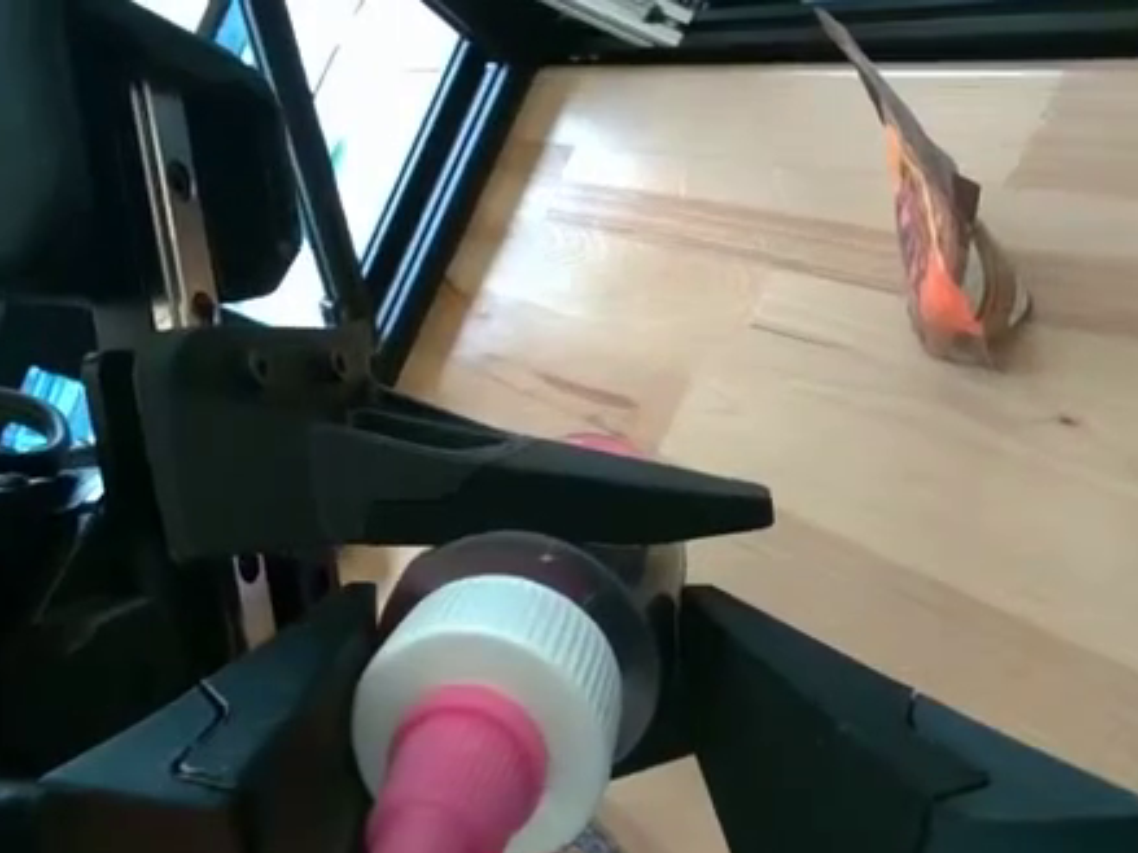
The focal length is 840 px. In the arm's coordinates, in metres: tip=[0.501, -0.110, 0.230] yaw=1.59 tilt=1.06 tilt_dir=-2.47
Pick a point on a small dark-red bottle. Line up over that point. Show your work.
Small dark-red bottle: pixel (491, 680)
Going straight down, the gripper lands at: (525, 621)
Error right in the image ≈ 0.017 m (measured parallel to the ground, though from here the point appears left of the landing spot)
Error up in the image ≈ -0.013 m
Image right, in the arm's axes = (cos(yaw), sin(yaw)) = (cos(1.59), sin(1.59)) = (-0.019, 1.000)
Image up, in the arm's axes = (-sin(yaw), cos(yaw)) = (-1.000, -0.019)
Move = error right × image right + error up × image up = 0.017 × (-0.019, 1.000) + (-0.013) × (-1.000, -0.019) = (0.013, 0.017) m
New position = tip + move = (0.501, -0.110) + (0.013, 0.017) = (0.514, -0.093) m
Distance to move = √(0.013² + 0.017²) = 0.021 m
Lined up before the move (within 0.02 m)? 0.021 ≥ 0.02, so no
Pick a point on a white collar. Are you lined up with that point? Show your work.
White collar: pixel (550, 665)
Going straight down, the gripper lands at: (525, 621)
Error right in the image ≈ 0.022 m
Error up in the image ≈ -0.012 m
Image right, in the arm's axes = (cos(yaw), sin(yaw)) = (cos(1.59), sin(1.59)) = (-0.019, 1.000)
Image up, in the arm's axes = (-sin(yaw), cos(yaw)) = (-1.000, -0.019)
Move = error right × image right + error up × image up = 0.022 × (-0.019, 1.000) + (-0.012) × (-1.000, -0.019) = (0.012, 0.022) m
New position = tip + move = (0.501, -0.110) + (0.012, 0.022) = (0.513, -0.088) m
Distance to move = √(0.012² + 0.022²) = 0.025 m
Lined up (within 0.02 m)? 0.025 ≥ 0.02, so no
